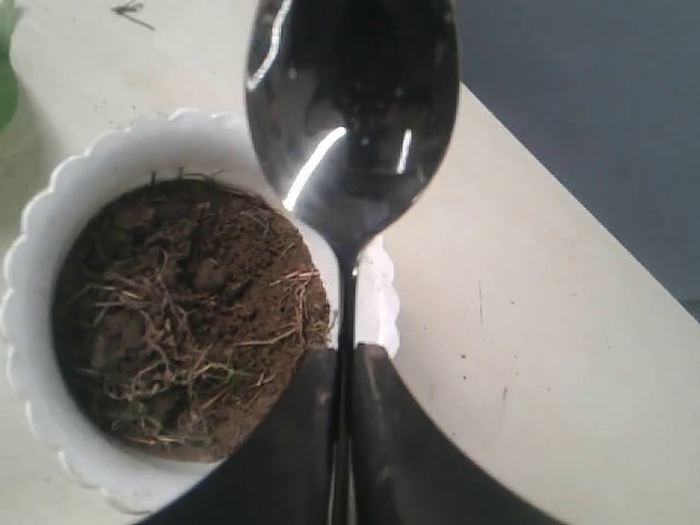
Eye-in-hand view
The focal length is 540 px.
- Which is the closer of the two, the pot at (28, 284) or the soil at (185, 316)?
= pot
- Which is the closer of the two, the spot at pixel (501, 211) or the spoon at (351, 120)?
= spoon at (351, 120)
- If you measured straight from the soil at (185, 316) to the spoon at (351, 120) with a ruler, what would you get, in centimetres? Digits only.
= 10.1
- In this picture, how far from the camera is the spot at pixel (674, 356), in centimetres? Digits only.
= 45.1
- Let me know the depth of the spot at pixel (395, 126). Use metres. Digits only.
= 0.109
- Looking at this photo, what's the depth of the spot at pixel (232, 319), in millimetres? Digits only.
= 197
